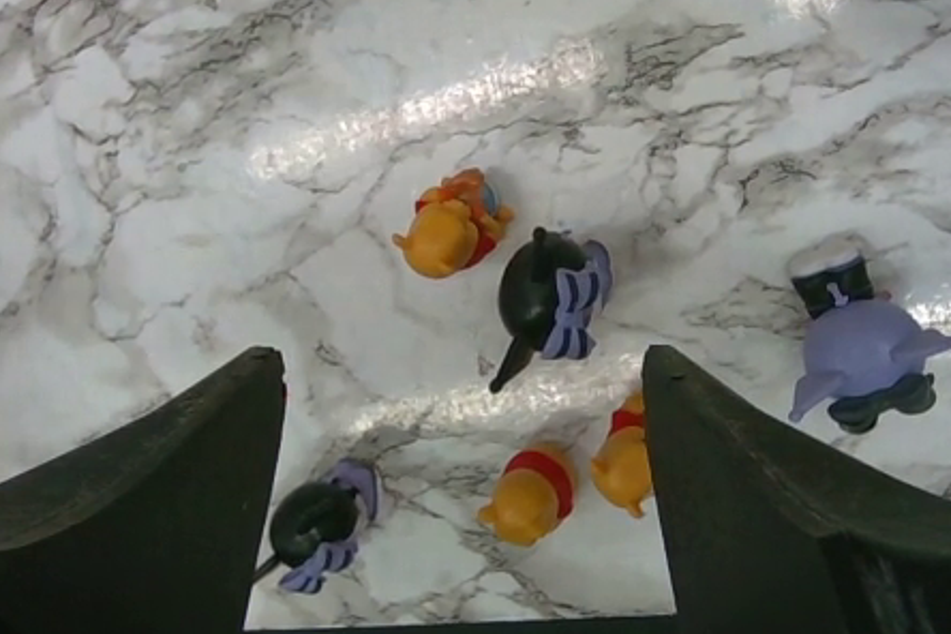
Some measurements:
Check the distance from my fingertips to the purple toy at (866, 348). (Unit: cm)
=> The distance separating the purple toy at (866, 348) from the fingertips is 15.6 centimeters.
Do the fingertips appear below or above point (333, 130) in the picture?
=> The fingertips appear below point (333, 130) in the picture.
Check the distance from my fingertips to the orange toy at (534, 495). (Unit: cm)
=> The distance separating the orange toy at (534, 495) from the fingertips is 15.6 centimeters.
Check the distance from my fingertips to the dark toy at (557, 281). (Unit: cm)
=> The distance separating the dark toy at (557, 281) from the fingertips is 11.0 centimeters.
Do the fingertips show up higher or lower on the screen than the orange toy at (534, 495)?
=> In the photo, the fingertips appear higher than the orange toy at (534, 495).
